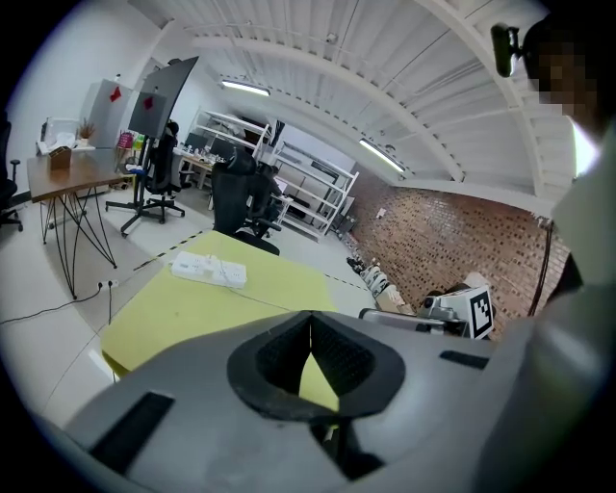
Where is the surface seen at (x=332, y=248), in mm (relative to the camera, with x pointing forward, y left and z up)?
(3818, -647, -228)

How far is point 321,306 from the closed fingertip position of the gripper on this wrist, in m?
0.472

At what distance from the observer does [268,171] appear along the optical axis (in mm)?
1828

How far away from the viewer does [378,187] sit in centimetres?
462.6

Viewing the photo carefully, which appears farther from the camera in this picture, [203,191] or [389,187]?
[389,187]

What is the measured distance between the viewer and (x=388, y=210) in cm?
366.5

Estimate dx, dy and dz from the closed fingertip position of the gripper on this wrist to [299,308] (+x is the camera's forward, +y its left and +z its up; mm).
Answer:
(359, 37, -181)

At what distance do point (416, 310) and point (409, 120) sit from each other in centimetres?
291.6

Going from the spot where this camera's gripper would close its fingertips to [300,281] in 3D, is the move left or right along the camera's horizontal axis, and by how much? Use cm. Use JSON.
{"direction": "left", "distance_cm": 4.0}

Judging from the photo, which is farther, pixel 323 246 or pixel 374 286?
pixel 323 246

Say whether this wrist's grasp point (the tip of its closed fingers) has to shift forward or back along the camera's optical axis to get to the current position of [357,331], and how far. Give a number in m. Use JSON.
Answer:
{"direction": "back", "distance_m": 0.035}

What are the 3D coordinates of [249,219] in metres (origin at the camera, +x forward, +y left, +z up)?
(2.037, 0.858, 0.313)

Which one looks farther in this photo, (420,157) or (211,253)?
(420,157)

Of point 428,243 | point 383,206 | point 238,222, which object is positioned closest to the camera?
point 238,222

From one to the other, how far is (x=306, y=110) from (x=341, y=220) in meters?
4.174

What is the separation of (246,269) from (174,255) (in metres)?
1.264

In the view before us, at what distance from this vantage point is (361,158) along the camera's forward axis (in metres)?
3.446

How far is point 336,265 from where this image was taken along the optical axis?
117.76 inches

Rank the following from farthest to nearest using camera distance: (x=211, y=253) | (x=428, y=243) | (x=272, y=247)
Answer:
(x=428, y=243), (x=272, y=247), (x=211, y=253)

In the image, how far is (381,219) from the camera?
3791 millimetres

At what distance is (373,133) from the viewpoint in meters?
2.650

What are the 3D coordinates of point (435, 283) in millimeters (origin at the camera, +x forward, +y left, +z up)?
(1762, -1954, -666)

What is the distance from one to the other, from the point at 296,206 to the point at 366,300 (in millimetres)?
2488

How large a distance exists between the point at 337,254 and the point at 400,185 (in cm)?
265.6

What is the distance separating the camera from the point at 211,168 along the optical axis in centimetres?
209.1

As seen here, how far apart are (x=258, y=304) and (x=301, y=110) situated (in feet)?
13.051

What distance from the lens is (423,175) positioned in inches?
110.89
